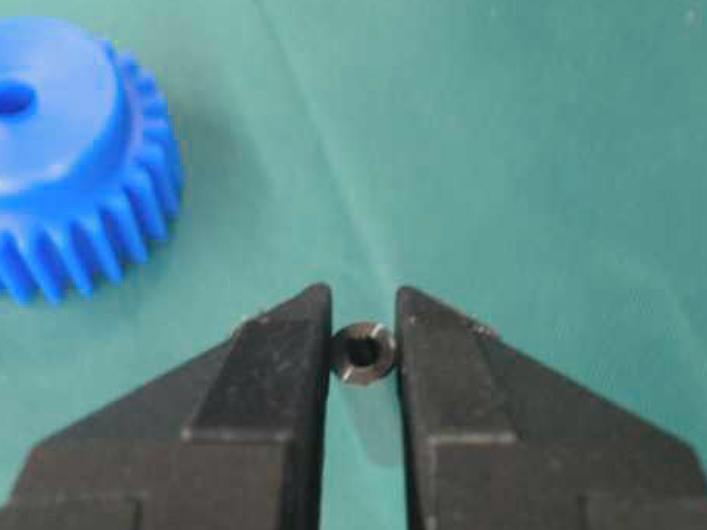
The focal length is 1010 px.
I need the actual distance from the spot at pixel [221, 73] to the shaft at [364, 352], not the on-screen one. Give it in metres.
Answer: The distance is about 0.206 m.
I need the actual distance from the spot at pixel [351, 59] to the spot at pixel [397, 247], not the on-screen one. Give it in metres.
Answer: The distance is about 0.075 m.
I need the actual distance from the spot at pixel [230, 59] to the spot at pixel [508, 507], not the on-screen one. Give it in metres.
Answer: The distance is about 0.276 m.
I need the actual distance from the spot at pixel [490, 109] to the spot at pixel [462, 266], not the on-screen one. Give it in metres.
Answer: The distance is about 0.060 m.
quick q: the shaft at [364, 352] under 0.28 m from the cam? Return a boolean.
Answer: true
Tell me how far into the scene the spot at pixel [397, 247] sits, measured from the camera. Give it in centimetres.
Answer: It's about 30.1 cm away.
